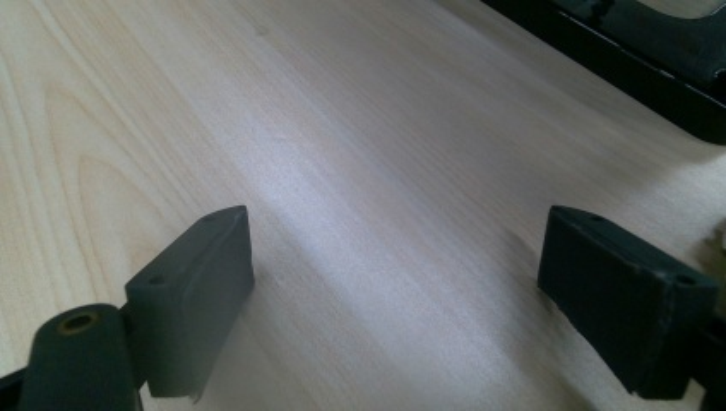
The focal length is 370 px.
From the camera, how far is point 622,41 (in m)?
0.131

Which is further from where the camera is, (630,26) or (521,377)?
(630,26)

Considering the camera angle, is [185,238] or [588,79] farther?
[588,79]

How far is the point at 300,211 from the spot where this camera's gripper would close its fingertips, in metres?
0.028

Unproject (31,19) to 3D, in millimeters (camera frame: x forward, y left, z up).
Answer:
(161, 144, 81)

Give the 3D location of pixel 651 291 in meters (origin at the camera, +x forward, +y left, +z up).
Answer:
(0.061, -0.048, -0.014)

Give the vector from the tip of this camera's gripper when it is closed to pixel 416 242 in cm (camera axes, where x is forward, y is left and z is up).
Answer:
(-0.4, -0.7, -0.4)

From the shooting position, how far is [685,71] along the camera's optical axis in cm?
12.3

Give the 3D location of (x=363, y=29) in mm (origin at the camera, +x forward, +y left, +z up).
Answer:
(154, -1, 73)

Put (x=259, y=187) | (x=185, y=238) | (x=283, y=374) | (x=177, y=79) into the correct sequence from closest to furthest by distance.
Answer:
(x=185, y=238) < (x=283, y=374) < (x=259, y=187) < (x=177, y=79)

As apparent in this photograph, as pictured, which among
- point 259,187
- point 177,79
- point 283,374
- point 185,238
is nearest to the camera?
point 185,238

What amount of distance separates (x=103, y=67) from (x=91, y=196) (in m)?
0.061

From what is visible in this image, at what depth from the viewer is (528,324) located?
96 millimetres

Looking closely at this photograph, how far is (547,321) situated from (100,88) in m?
0.172

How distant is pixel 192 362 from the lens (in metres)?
0.060

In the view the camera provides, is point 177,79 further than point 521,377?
Yes

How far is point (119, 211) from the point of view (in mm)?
115

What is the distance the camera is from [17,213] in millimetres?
115

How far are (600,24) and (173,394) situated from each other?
0.561 feet

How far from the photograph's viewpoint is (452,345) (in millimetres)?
94

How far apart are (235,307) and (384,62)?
0.353ft

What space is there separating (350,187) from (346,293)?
0.111 ft

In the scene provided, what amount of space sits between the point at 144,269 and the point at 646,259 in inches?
3.37

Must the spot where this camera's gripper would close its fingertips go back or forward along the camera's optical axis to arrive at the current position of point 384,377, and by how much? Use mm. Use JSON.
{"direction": "back", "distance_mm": 22}

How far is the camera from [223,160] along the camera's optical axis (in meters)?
0.124

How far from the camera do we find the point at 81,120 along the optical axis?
0.436 feet

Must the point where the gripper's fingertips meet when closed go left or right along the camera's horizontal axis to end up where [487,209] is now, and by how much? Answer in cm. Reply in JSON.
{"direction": "right", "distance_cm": 2.9}
